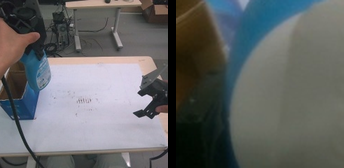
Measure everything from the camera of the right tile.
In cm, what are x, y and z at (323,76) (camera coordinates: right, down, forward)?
(1.3, -0.1, 6.4)

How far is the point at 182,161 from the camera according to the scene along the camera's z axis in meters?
0.076

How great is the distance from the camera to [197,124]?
0.073 meters

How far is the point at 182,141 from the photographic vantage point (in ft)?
0.246

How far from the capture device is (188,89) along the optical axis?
419mm

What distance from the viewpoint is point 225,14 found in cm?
34.6

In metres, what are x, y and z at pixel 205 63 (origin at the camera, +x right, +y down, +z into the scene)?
(-0.074, -0.029, 0.456)

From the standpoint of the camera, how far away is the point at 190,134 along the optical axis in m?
0.074

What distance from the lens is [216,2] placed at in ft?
1.085

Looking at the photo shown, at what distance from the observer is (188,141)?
7.5cm

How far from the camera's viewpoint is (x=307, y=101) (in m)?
0.065
